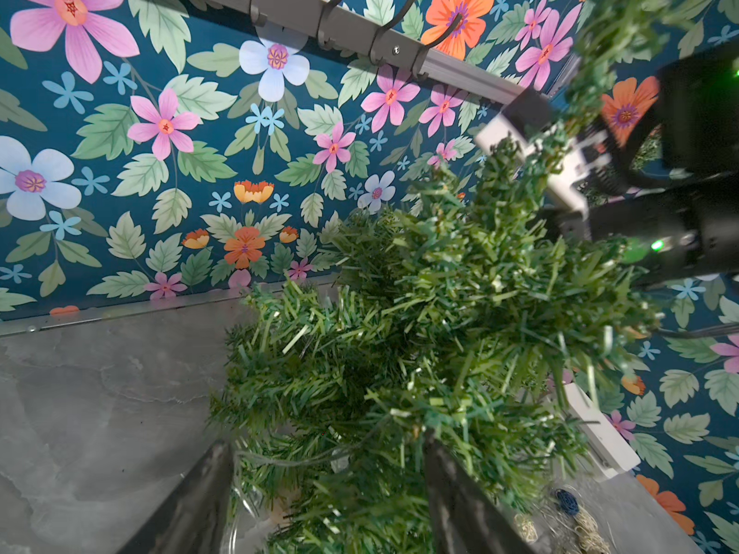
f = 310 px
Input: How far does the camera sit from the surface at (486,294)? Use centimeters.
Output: Approx. 15.7 cm.
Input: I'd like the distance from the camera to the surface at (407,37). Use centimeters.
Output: Approx. 39.4 cm.
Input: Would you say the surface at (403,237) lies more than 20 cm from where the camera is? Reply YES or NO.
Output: NO.
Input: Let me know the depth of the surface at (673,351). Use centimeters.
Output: Approx. 64.7 cm.
